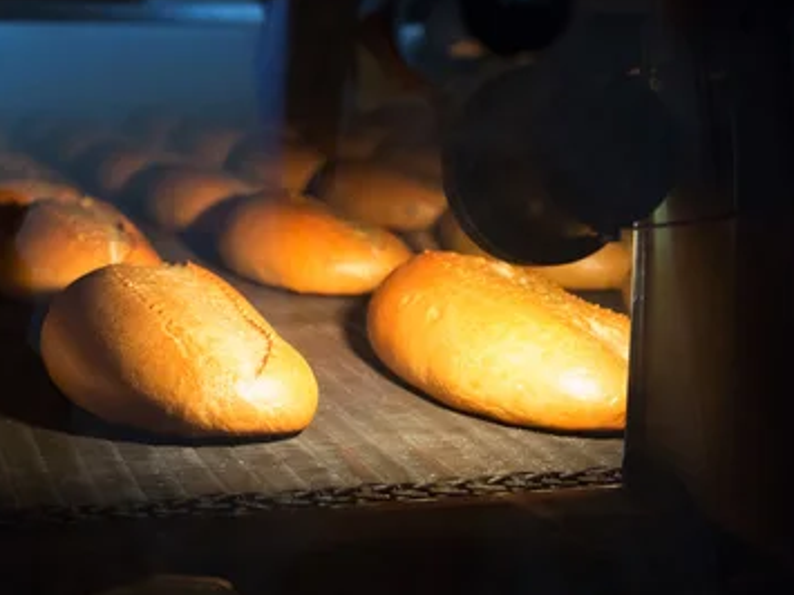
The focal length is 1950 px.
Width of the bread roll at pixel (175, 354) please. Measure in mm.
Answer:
roughly 84 mm
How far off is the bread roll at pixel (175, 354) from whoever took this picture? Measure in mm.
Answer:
roughly 966 mm
